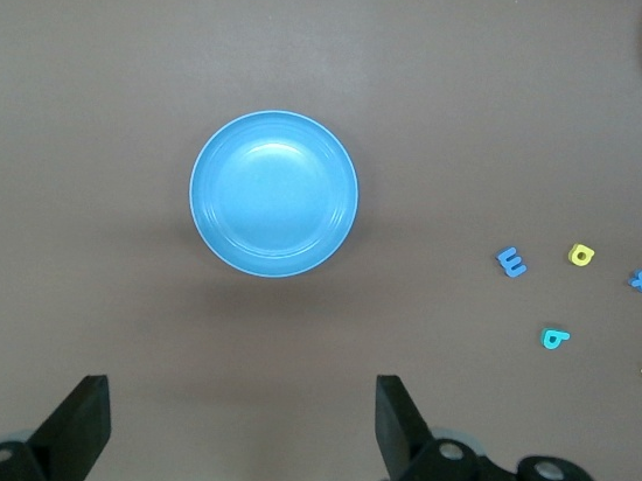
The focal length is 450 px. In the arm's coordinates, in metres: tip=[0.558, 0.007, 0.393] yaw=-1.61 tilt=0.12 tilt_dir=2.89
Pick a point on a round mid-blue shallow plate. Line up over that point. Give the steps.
Round mid-blue shallow plate: pixel (274, 192)
Where the gripper would land: (271, 198)
Offset right in the image ≈ 0.004 m
Offset up in the image ≈ 0.008 m
Image right, in the arm's axes = (cos(yaw), sin(yaw)) = (cos(-1.61), sin(-1.61)) = (-0.039, -0.999)
Image up, in the arm's axes = (-sin(yaw), cos(yaw)) = (0.999, -0.039)
Move = offset right × image right + offset up × image up = 0.004 × (-0.039, -0.999) + 0.008 × (0.999, -0.039) = (0.008, -0.004) m
New position = tip + move = (0.558, 0.007) + (0.008, -0.004) = (0.566, 0.003) m
Length of the move = √(0.008² + (-0.004)²) = 0.009 m
Lined up already (within 0.02 m)? 0.009 < 0.02, so yes
